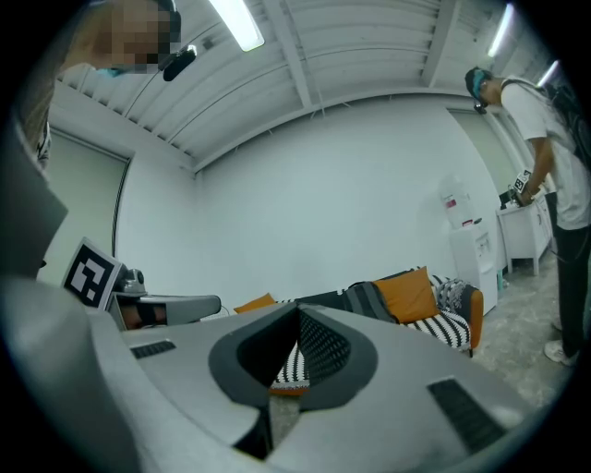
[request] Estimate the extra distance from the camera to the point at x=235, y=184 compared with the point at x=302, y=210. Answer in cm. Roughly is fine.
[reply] 18 centimetres.
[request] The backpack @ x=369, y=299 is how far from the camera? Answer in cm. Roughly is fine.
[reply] 64 centimetres.
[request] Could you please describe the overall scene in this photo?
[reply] The photo shows a white-walled room through a wide, round lens, with grey and black gripper jaws in the foreground. A sofa with cushions and striped fabric sits along the far wall, with a white water dispenser to its right. One person stands at the right side near a white cabinet, and part of another person is visible at the upper left.
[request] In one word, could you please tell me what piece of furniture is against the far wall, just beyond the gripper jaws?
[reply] Sofa
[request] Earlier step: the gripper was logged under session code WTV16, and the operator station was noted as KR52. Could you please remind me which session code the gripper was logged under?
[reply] WTV16
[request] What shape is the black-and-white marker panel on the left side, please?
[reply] Roughly square
